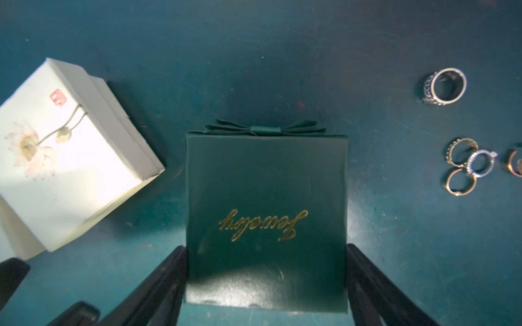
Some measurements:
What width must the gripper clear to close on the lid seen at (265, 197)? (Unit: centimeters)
8
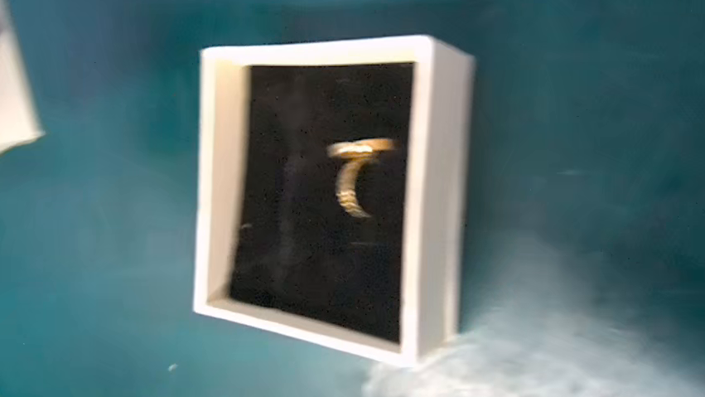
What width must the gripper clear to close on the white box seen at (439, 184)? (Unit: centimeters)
9
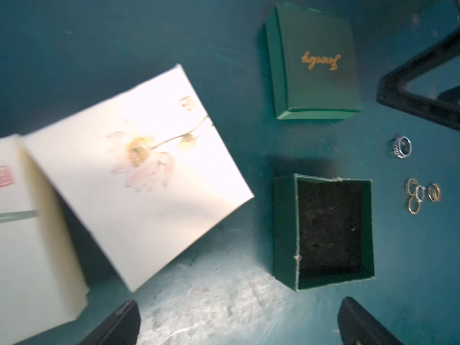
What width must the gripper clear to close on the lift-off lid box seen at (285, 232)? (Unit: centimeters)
9
